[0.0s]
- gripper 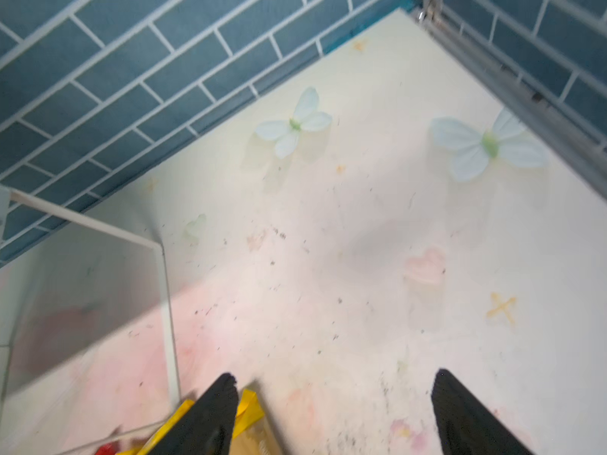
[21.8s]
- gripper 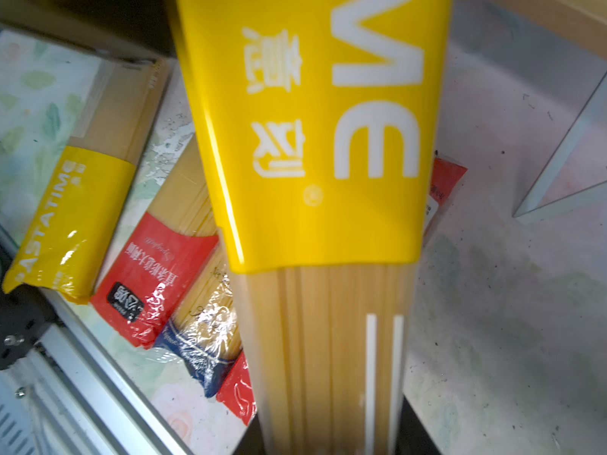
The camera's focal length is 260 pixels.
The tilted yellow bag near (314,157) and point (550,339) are 0.288 m apart.
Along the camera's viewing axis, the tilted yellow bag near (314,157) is 0.051 m out.
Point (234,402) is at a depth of 0.222 m.
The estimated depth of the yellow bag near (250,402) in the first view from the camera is 0.238 m.
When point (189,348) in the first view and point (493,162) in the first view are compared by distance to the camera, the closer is point (493,162) in the first view.
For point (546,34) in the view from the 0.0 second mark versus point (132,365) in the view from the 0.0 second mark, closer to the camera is point (546,34) in the view from the 0.0 second mark.
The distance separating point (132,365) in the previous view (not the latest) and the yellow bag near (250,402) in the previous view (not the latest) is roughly 0.182 m.
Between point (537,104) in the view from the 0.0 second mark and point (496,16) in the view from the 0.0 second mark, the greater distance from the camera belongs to point (496,16) in the view from the 0.0 second mark.
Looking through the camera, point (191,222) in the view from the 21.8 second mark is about 0.264 m away.
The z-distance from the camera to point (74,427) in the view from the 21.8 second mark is 0.272 m.
